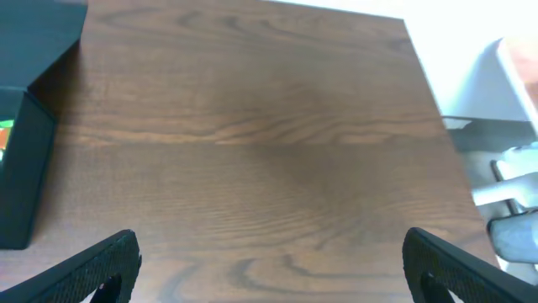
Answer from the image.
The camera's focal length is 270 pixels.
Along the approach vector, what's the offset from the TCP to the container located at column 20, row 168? approximately 207 millimetres
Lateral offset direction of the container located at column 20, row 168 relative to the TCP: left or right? left
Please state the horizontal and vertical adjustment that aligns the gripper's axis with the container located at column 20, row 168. 292 millimetres to the left; 81 millimetres down
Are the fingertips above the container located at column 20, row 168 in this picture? no
